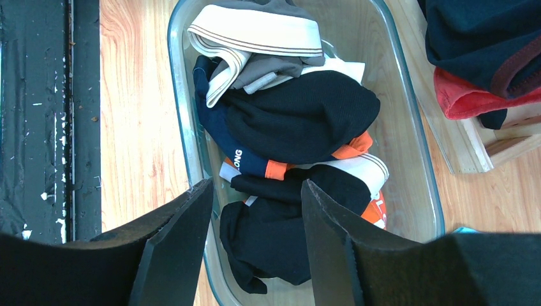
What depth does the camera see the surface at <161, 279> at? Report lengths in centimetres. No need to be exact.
Roughly 8 centimetres.
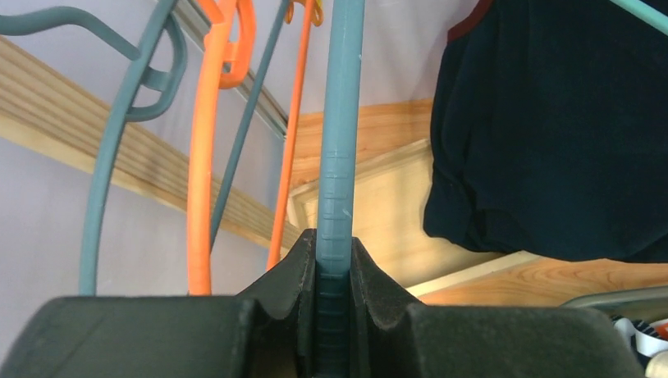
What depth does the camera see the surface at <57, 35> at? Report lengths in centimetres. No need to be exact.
Roughly 31 centimetres.
